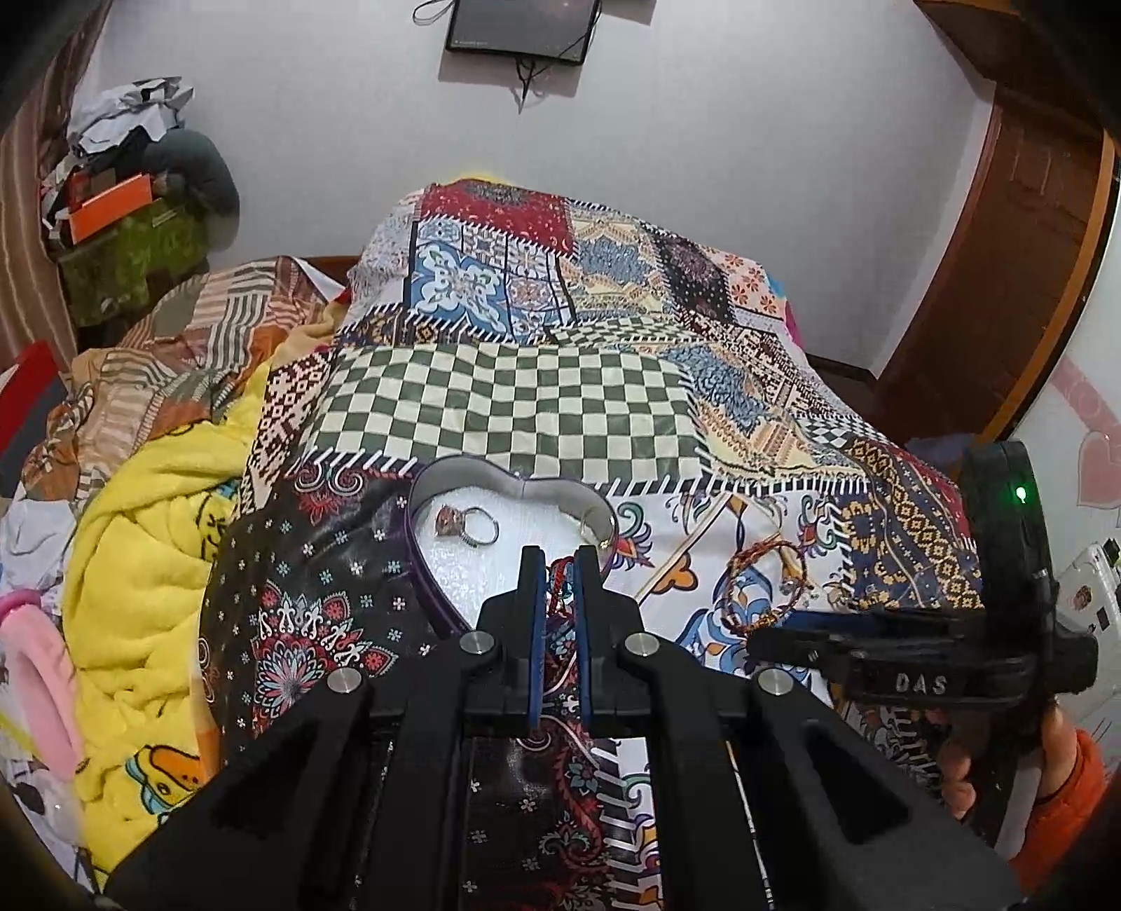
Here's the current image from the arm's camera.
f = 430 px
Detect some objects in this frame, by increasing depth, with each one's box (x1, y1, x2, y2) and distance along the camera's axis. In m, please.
- silver ring: [434, 504, 500, 547]; 0.193 m
- heart-shaped box: [406, 455, 618, 637]; 0.219 m

